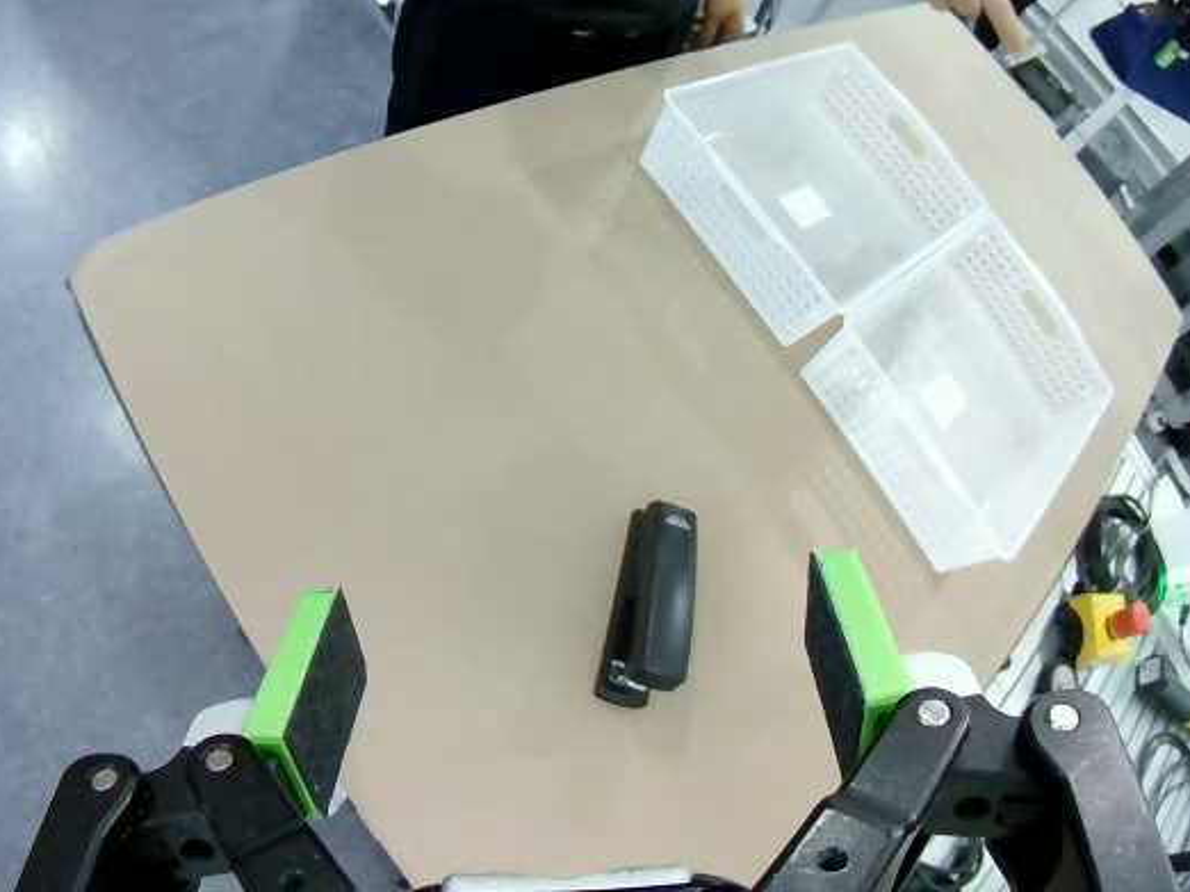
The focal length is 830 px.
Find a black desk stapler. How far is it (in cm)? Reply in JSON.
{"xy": [650, 619], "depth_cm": 42.7}
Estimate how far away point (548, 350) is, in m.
0.546
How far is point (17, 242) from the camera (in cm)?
138.0
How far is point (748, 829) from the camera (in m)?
0.433
